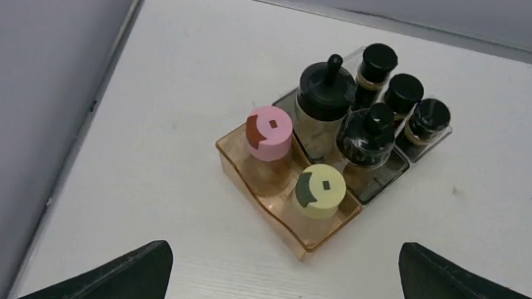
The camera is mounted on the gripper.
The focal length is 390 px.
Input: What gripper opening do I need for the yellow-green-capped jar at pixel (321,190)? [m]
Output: approximately 0.045 meters
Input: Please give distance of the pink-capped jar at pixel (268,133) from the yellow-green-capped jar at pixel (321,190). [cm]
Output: approximately 7.9 centimeters
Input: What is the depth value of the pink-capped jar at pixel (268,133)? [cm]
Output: approximately 37.8 centimeters
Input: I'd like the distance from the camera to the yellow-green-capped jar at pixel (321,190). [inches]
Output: approximately 14.0 inches
